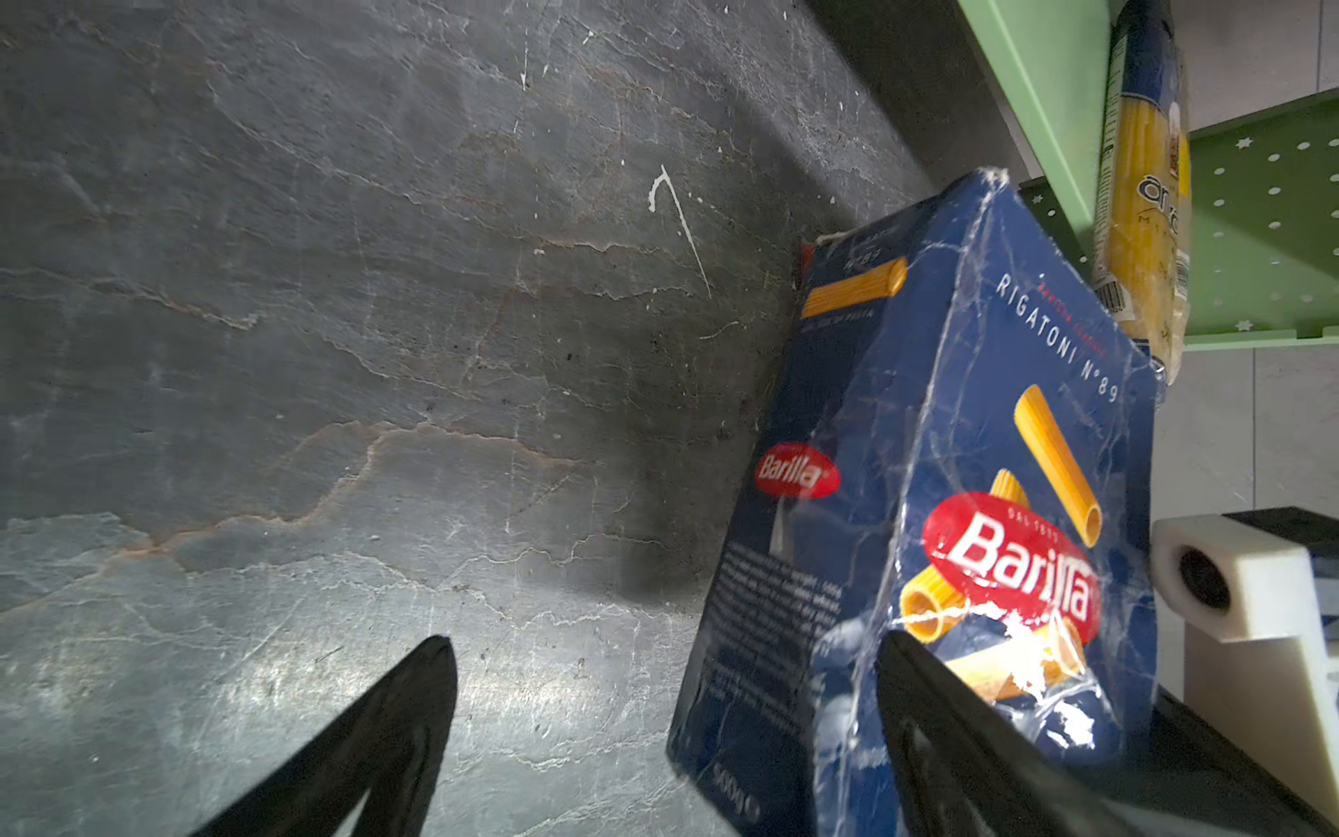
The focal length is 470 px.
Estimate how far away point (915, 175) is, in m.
0.416
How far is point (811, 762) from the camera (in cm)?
12.4
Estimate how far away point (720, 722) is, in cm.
14.7
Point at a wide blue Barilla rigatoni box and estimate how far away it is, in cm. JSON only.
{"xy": [941, 510], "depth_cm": 15.6}
